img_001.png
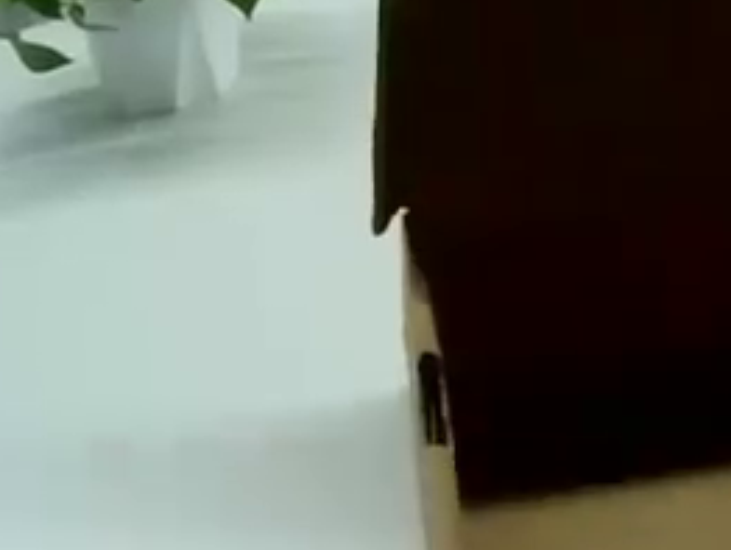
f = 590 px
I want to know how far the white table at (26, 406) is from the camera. Maybe 26.3 cm.
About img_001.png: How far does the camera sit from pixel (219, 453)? Approximately 23.6 cm.
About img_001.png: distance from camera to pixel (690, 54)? Maybe 16.8 cm.
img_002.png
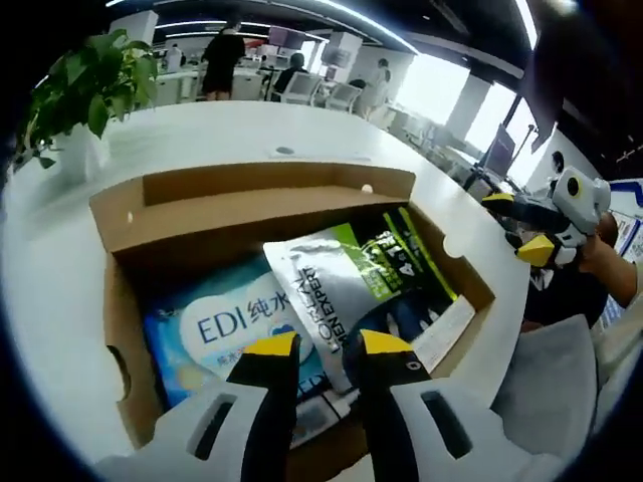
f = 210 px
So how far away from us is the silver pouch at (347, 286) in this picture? The camera is 15.6 cm from the silver pouch at (347, 286).
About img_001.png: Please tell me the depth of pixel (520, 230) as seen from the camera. Its depth is about 19.9 cm.
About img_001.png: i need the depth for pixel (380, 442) Approximately 23.3 cm.
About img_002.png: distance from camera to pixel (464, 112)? About 338.4 cm.
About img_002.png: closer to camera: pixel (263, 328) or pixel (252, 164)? I'd say pixel (263, 328).
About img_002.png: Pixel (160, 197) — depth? It's 19.8 cm away.
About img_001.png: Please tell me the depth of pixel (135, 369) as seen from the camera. Somewhere near 27.5 cm.
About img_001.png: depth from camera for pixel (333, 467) Maybe 22.6 cm.
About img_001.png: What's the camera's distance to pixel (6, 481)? Roughly 23.0 cm from the viewpoint.
